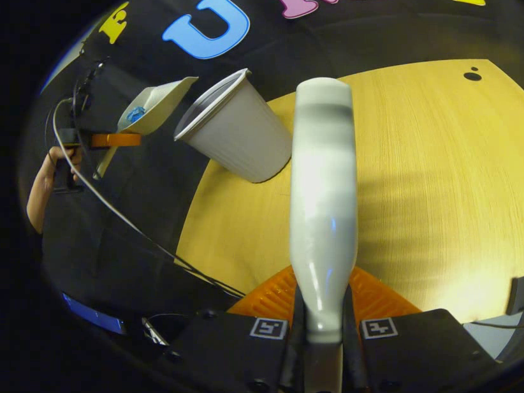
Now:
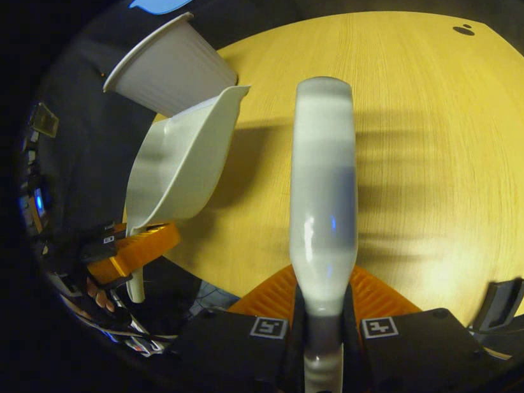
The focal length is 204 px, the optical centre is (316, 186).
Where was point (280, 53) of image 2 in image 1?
hidden
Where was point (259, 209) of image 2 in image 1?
hidden
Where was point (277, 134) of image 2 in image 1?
hidden
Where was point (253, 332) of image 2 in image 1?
on the gripper
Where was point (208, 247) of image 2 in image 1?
hidden
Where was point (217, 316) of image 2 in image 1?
on the gripper
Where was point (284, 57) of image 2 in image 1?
hidden
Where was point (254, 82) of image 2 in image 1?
hidden
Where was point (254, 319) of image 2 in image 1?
on the gripper
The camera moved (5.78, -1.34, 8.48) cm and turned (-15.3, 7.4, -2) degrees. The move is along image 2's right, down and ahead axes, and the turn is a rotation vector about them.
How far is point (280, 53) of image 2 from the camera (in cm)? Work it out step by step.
In image 1: hidden, so can't triangulate
Estimated depth ≈ 35.9 cm
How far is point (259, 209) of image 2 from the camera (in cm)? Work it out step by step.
In image 1: hidden, so can't triangulate
Estimated depth ≈ 25.9 cm
